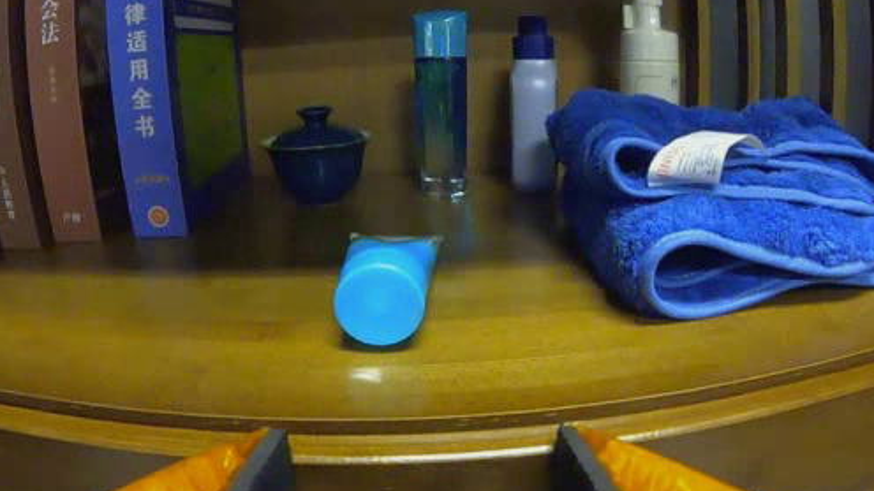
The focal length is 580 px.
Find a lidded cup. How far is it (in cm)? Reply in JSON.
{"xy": [314, 155], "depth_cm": 36.7}
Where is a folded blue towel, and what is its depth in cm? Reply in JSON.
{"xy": [744, 210], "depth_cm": 19.3}
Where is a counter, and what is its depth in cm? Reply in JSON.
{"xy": [164, 338], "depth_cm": 19.6}
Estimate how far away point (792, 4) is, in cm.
30.2
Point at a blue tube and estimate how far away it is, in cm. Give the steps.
Pixel: (388, 287)
Edge pixels: (337, 280), (427, 298)
Apparent span = √((427 − 337)² + (298 − 280)²) = 92 px
Real span ≈ 3.0 cm
Depth = focal length × real span / apparent span = 580 × 3.0 / 92 = 18.9 cm
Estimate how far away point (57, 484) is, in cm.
13.3
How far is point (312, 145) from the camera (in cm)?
36.8
